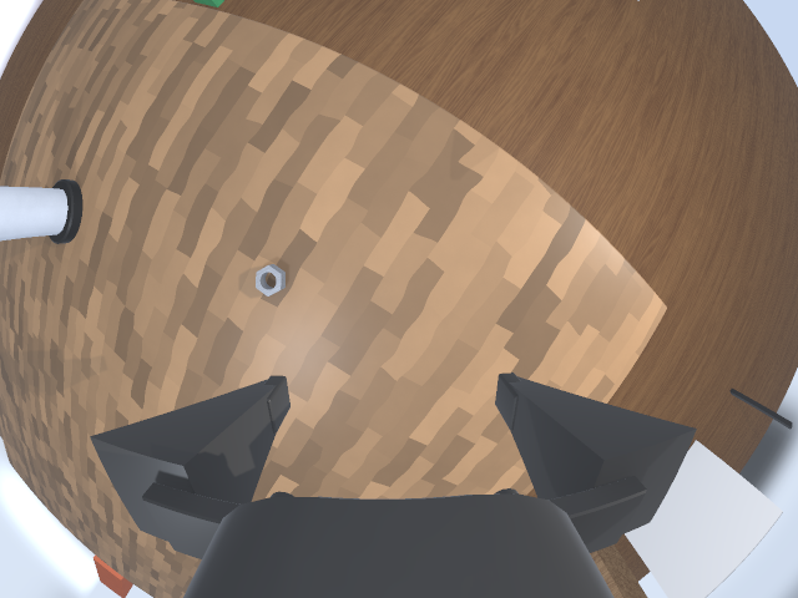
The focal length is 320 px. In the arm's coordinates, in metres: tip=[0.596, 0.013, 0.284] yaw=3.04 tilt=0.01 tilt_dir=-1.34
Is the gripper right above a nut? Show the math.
Nut: pixel (263, 283)
Where the gripper would land: (392, 296)
Offset right in the picture ≈ -0.122 m
Offset up in the picture ≈ 0.016 m
Picture right, in the arm's axes = (cos(yaw), sin(yaw)) = (cos(3.04), sin(3.04)) = (-0.995, 0.101)
Picture up, in the arm's axes = (-sin(yaw), cos(yaw)) = (-0.101, -0.995)
Move = offset right · picture right + offset up · picture up = -0.122 · (-0.995, 0.101) + 0.016 · (-0.101, -0.995) = (0.120, -0.028) m
Goal = tip + move = (0.596, 0.013) + (0.120, -0.028) = (0.716, -0.015) m
Length of the move = √(0.120² + (-0.028)²) = 0.123 m
Lined up (within 0.02 m)? 0.123 ≥ 0.02, so no
